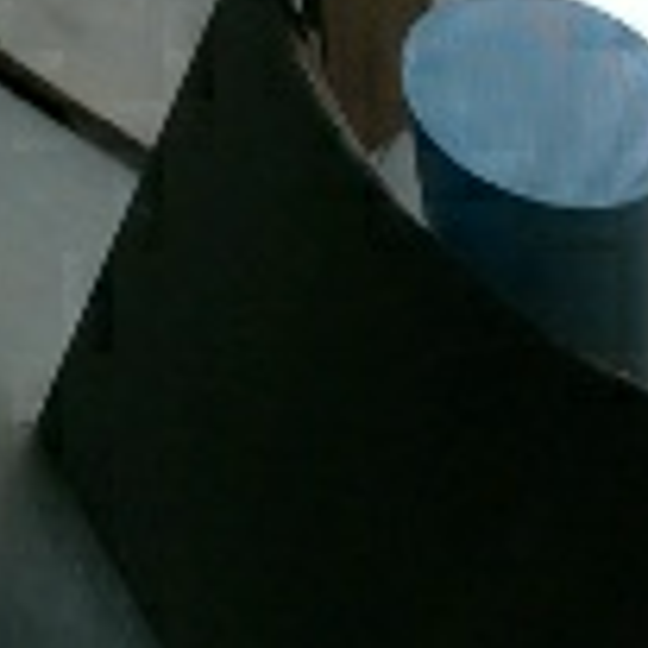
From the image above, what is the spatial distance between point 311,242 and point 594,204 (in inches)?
1.70

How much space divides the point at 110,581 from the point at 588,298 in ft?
0.252

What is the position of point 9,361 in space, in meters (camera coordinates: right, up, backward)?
(-0.055, -0.006, -0.188)

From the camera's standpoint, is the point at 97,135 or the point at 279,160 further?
the point at 97,135

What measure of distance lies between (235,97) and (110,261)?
1.24 inches

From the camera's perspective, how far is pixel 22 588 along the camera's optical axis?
133 mm

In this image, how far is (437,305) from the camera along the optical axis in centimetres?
12.2

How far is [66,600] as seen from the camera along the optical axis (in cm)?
13.7

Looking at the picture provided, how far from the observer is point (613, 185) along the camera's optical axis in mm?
112

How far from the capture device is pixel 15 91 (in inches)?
14.88

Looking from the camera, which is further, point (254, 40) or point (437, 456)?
point (254, 40)

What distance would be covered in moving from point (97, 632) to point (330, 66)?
0.229 ft

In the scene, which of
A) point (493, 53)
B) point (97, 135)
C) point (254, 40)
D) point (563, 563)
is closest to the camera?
point (563, 563)

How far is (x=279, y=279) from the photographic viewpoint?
14.2 cm

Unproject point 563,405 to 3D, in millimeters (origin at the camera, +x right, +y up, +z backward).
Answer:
(26, -7, -107)

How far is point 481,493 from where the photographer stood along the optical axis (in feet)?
0.368

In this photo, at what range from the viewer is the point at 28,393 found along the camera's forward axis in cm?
18.2

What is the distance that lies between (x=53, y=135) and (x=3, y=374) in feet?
0.637

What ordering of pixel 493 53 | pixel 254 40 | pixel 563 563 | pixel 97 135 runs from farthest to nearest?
1. pixel 97 135
2. pixel 254 40
3. pixel 493 53
4. pixel 563 563

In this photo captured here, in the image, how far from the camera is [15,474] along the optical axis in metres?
0.157

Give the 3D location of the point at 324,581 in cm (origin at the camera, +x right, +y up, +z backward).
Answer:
(0.0, -2.5, -12.6)

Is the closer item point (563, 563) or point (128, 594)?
point (563, 563)
